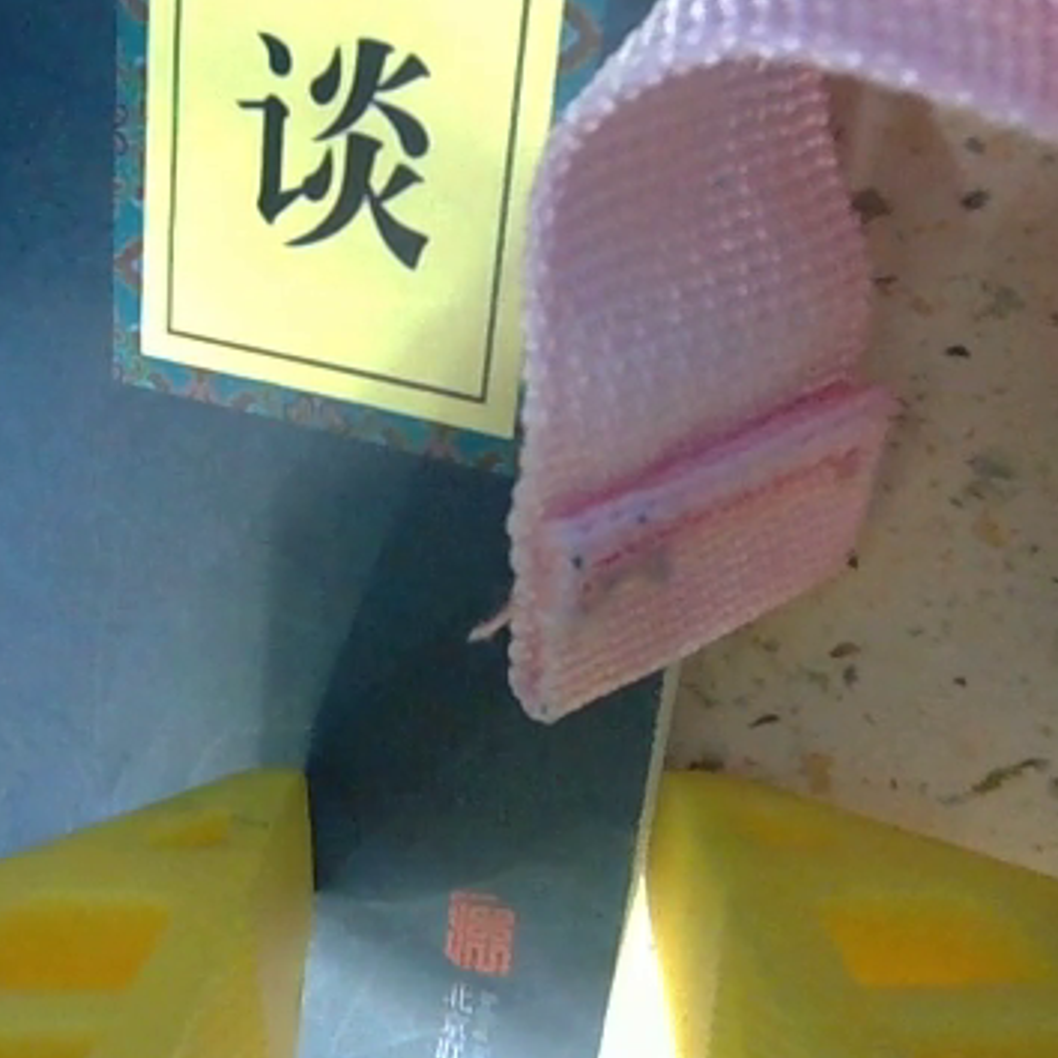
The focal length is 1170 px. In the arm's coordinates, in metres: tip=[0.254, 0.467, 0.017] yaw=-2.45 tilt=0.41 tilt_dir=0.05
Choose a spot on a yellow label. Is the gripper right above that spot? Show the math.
Yellow label: pixel (357, 22)
Spot straight below the gripper: (482, 826)
Offset right in the image ≈ -0.006 m
Offset up in the image ≈ 0.061 m
Image right, in the arm's axes = (cos(yaw), sin(yaw)) = (cos(-2.45), sin(-2.45)) = (-0.770, -0.638)
Image up, in the arm's axes = (-sin(yaw), cos(yaw)) = (0.638, -0.770)
Move = offset right × image right + offset up × image up = -0.006 × (-0.770, -0.638) + 0.061 × (0.638, -0.770) = (0.044, -0.043) m
Target = tip + move = (0.254, 0.467) + (0.044, -0.043) = (0.298, 0.424) m
Length of the move = √(0.044² + (-0.043)²) = 0.062 m
Lined up (within 0.02 m)? 0.062 ≥ 0.02, so no
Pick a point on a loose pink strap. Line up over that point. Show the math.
Loose pink strap: pixel (700, 351)
Spot straight below the gripper: (482, 826)
Offset right in the image ≈ 0.017 m
Offset up in the image ≈ 0.041 m
Image right, in the arm's axes = (cos(yaw), sin(yaw)) = (cos(-2.45), sin(-2.45)) = (-0.770, -0.638)
Image up, in the arm's axes = (-sin(yaw), cos(yaw)) = (0.638, -0.770)
Move = offset right × image right + offset up × image up = 0.017 × (-0.770, -0.638) + 0.041 × (0.638, -0.770) = (0.013, -0.042) m
Target = tip + move = (0.254, 0.467) + (0.013, -0.042) = (0.267, 0.425) m
Length of the move = √(0.013² + (-0.042)²) = 0.044 m
Already lined up (within 0.02 m)? 0.044 ≥ 0.02, so no
